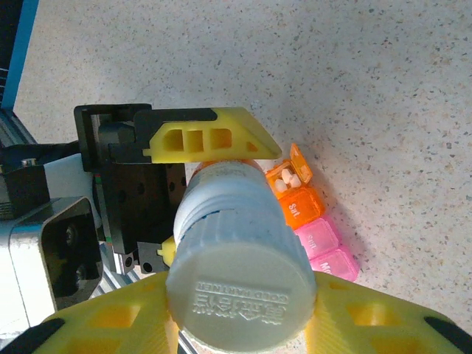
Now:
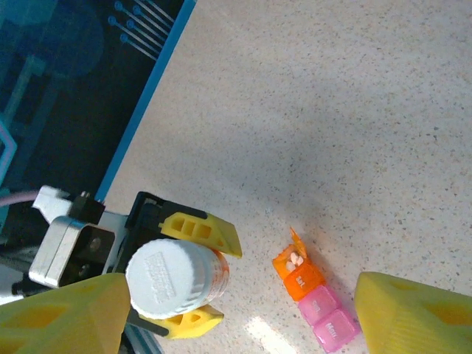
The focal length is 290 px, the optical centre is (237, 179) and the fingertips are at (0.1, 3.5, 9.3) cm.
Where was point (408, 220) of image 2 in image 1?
[463, 145]
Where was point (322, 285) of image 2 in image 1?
[322, 217]
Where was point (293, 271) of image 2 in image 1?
[284, 195]
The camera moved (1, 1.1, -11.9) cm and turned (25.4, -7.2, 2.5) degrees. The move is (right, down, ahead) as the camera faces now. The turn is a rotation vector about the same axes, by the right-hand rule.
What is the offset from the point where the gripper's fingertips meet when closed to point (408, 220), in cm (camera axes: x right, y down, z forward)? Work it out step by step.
Same point in image 1: (463, 145)
Lens distortion: small
With the camera's turn undone = (463, 145) rotated by (-25.4, 7.2, -2.5) degrees = (541, 268)
Disparity in x = 541 − 408 = 133 px
Pixels from centre = 541 − 237 = 304 px
Depth = (focal length × move right − pixels from centre × move ahead) / disparity = (290 × 1 − 304 × (-11.9)) / 133 = (290 − (-3617.6)) / 133 = 3907.6 / 133 = 29.4 cm
Right of the camera ≈ 17.6 cm
Down from the camera ≈ 4.2 cm
Offset = (right, down, depth) − fingertips = (17.6, 4.2, 29.4) − (0.1, 3.5, 9.3) = (17.5, 0.7, 20.1) cm
Between the fingers? no
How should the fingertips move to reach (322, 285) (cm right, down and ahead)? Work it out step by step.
Same point in image 1: (322, 217)
Lens distortion: small
With the camera's turn undone = (322, 217) rotated by (-25.4, 7.2, -2.5) degrees = (389, 367)
Disparity in y = 367 − 285 = 82 px
Pixels from centre = 367 − 179 = 188 px
Depth = (focal length × move down − pixels from centre × move ahead) / disparity = (290 × 1.1 − 188 × (-11.9)) / 82 = (319 − (-2237.2)) / 82 = 2556.2 / 82 = 31.2 cm
Right of the camera ≈ 9.3 cm
Down from the camera ≈ 11.4 cm
Offset = (right, down, depth) − fingertips = (9.3, 11.4, 31.2) − (0.1, 3.5, 9.3) = (9.2, 7.9, 21.9) cm
Between the fingers? no
